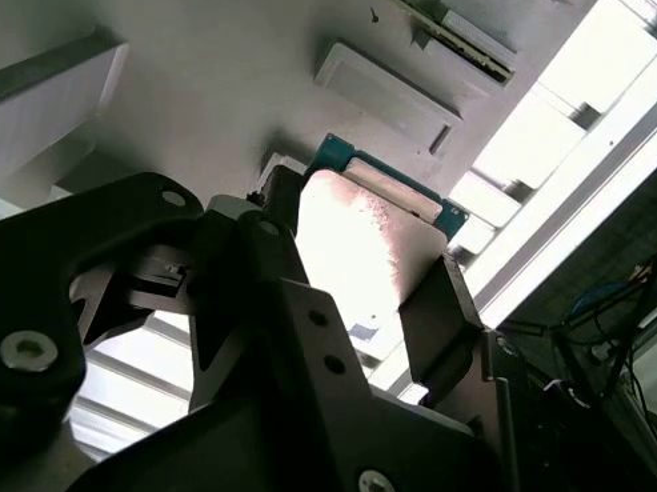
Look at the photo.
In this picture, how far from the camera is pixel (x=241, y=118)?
Estimated at 21.6 centimeters.
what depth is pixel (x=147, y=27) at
Its depth is about 19.9 centimeters.
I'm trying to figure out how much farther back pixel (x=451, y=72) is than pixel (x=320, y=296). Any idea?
Roughly 10.5 centimeters farther from the camera.
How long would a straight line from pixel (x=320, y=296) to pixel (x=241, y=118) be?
My estimate is 13.7 centimeters.
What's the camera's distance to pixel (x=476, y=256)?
Depth: 25.4 centimeters.
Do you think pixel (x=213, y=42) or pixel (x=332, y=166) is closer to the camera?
Going with pixel (x=332, y=166).
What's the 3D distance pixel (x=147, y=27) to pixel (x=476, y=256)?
Roughly 17.3 centimeters in a straight line.
